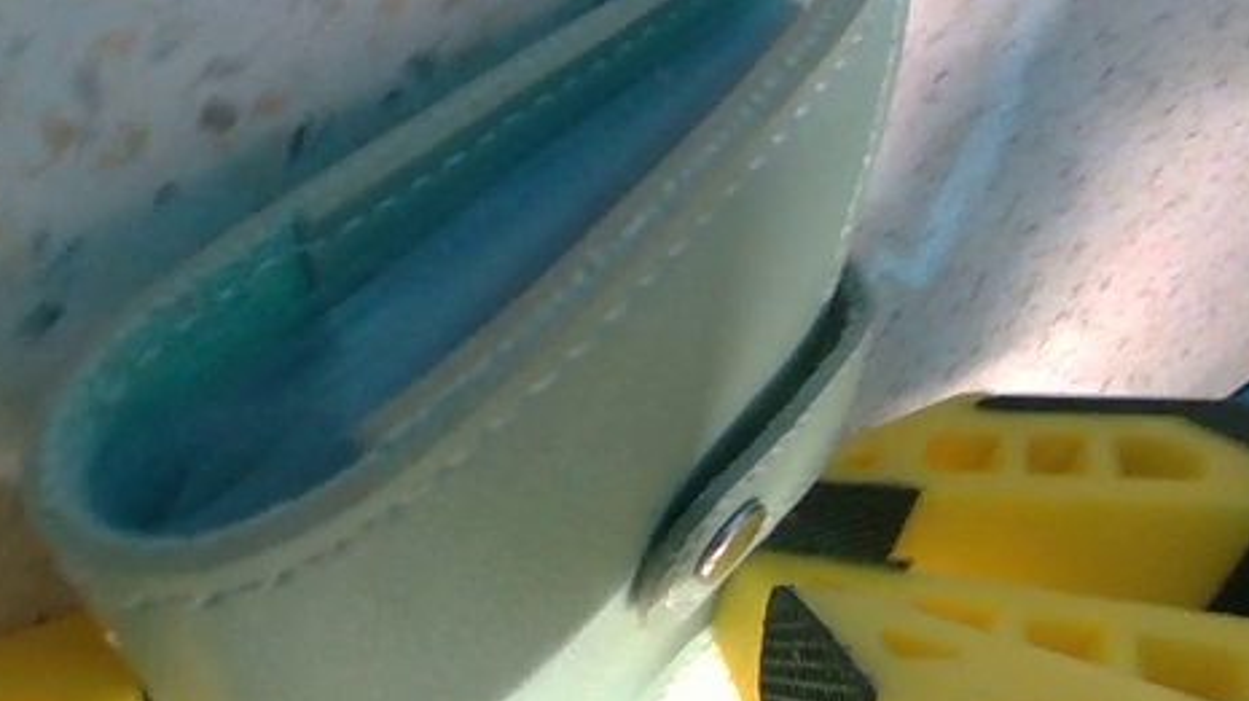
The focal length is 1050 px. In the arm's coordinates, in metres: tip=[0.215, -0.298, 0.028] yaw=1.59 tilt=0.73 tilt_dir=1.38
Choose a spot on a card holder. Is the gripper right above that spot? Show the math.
Card holder: pixel (404, 490)
Spot straight below the gripper: (511, 637)
Error right in the picture: about -0.013 m
Error up in the picture: about 0.035 m
Picture right, in the arm's axes = (cos(yaw), sin(yaw)) = (cos(1.59), sin(1.59)) = (-0.019, 1.000)
Picture up, in the arm's axes = (-sin(yaw), cos(yaw)) = (-1.000, -0.019)
Move = error right * picture right + error up * picture up = -0.013 * (-0.019, 1.000) + 0.035 * (-1.000, -0.019) = (-0.035, -0.014) m
Target = tip + move = (0.215, -0.298) + (-0.035, -0.014) = (0.180, -0.312) m
Distance to move = sqrt((-0.035)^2 + (-0.014)^2) = 0.038 m
Lined up (within 0.02 m)? 0.038 >= 0.02, so no
